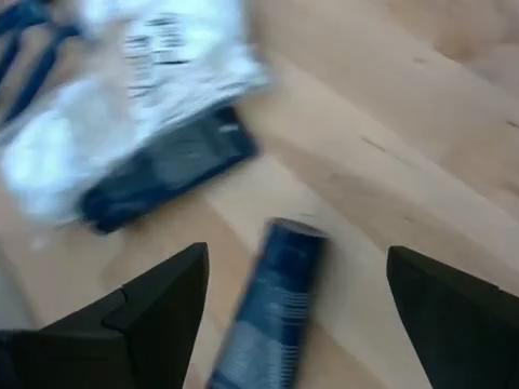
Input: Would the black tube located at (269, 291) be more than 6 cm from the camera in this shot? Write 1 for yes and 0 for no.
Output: 1
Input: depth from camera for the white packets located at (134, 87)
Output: Approx. 21.0 cm.
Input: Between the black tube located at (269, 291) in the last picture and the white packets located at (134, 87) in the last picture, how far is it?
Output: Approx. 14.4 cm.
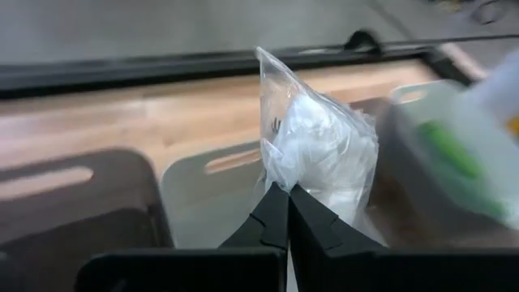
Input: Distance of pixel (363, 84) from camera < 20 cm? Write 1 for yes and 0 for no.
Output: 0
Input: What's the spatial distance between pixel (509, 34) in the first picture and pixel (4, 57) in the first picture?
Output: Approx. 33.0 cm.
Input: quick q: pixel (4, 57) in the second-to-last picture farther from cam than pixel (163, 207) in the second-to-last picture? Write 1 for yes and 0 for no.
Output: 1
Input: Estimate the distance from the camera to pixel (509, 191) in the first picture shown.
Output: Approx. 14.7 cm.
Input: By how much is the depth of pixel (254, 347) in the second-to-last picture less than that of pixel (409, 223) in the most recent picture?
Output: 15.2 cm.
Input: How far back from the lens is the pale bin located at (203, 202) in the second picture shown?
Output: Approx. 25.1 cm.
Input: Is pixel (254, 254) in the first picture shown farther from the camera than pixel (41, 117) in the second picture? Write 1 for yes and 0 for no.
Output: 0
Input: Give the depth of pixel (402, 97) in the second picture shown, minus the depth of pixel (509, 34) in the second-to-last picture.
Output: 19.5 cm.
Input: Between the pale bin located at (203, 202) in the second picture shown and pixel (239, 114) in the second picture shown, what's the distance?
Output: Approx. 13.9 cm.
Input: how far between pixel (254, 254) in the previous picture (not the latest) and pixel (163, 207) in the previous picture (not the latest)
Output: Approx. 6.4 cm.
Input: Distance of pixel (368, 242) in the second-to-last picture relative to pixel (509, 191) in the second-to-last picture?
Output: Approx. 6.4 cm.
